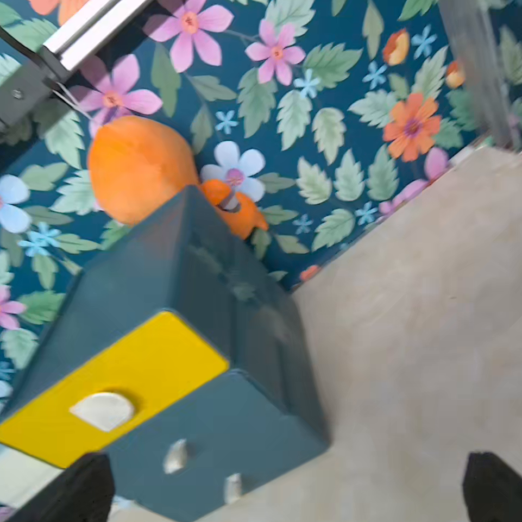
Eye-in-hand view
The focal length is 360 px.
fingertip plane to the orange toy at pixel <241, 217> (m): 0.428
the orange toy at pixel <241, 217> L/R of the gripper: left
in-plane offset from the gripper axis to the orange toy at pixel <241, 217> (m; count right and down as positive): [-0.061, 0.086]
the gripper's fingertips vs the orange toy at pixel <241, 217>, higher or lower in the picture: lower
